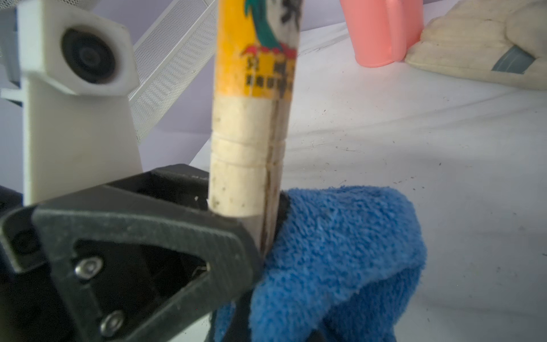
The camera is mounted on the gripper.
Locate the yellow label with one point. x=254, y=47
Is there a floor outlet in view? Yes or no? no
